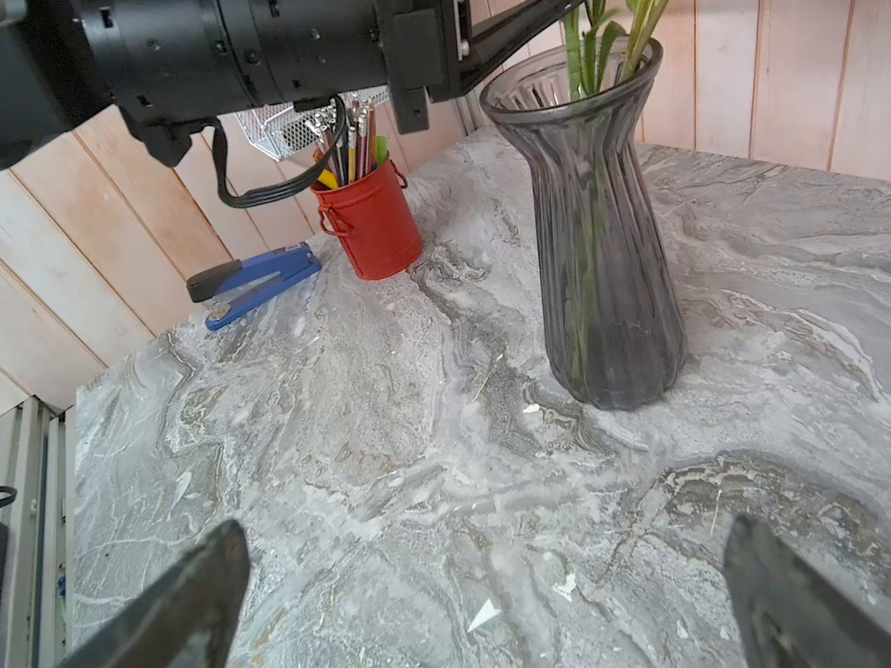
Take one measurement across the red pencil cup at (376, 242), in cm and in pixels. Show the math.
True span ≈ 11.3 cm
Edge pixels: (356, 181), (388, 277)
Apparent span = √((388 - 356)² + (277 - 181)²) = 101 px
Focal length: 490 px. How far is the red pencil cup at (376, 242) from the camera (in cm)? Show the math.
Distance from the camera = focal length × true span / apparent span = 490 × 11.3 / 101 = 54.8 cm
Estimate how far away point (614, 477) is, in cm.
31.3
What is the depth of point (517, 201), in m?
0.62
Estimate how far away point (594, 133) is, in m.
0.24
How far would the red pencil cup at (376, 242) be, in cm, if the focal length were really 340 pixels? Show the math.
Distance from the camera = focal length × true span / apparent span = 340 × 11.3 / 101 = 38.0 cm
